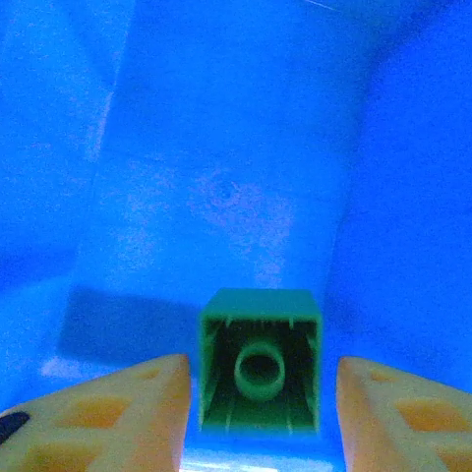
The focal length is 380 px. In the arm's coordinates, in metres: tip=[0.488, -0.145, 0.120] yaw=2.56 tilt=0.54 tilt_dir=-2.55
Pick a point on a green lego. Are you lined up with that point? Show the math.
Green lego: pixel (258, 369)
Where the gripper would land: (262, 376)
Gap right in the image ≈ -0.001 m
Gap up in the image ≈ 0.001 m
Image right, in the arm's axes = (cos(yaw), sin(yaw)) = (cos(2.56), sin(2.56)) = (-0.836, 0.549)
Image up, in the arm's axes = (-sin(yaw), cos(yaw)) = (-0.549, -0.836)
Move = gap right * image right + gap up * image up = -0.001 * (-0.836, 0.549) + 0.001 * (-0.549, -0.836) = (0.000, -0.001) m
Goal = tip + move = (0.488, -0.145) + (0.000, -0.001) = (0.488, -0.146) m
Distance to move = sqrt(0.000^2 + (-0.001)^2) = 0.001 m
Lined up (within 0.02 m)? 0.001 < 0.02, so yes
